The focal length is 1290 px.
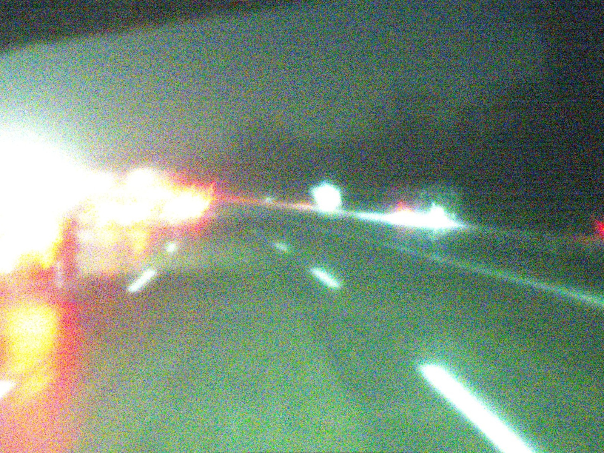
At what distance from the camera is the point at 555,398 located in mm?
9961

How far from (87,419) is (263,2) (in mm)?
14312

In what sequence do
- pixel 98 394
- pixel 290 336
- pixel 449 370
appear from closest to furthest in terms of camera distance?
1. pixel 98 394
2. pixel 449 370
3. pixel 290 336

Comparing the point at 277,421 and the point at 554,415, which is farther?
the point at 554,415

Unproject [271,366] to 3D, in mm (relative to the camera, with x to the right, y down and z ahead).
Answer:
(-279, 1269, 11792)

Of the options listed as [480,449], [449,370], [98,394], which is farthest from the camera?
[449,370]

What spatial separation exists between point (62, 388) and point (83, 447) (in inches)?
103

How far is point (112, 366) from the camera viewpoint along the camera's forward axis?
11581 mm

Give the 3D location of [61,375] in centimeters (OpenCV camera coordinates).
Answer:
(-204, 125, 1101)

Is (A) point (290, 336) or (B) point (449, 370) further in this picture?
(A) point (290, 336)

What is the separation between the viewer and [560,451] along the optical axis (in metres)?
7.57

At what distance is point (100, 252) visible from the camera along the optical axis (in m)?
18.9

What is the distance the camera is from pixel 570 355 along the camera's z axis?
1275 cm

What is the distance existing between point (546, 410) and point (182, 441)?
2915 millimetres

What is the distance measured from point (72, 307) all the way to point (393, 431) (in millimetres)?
10823

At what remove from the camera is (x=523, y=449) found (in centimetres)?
791

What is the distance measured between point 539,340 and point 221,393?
16.6ft

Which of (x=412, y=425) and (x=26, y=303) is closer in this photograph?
(x=412, y=425)

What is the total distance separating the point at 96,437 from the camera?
8177 mm

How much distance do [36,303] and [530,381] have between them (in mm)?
9710

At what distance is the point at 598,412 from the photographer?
30.7ft

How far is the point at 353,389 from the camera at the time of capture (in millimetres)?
10219

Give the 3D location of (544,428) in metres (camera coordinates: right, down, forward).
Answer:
(1.59, 1.31, 8.44)
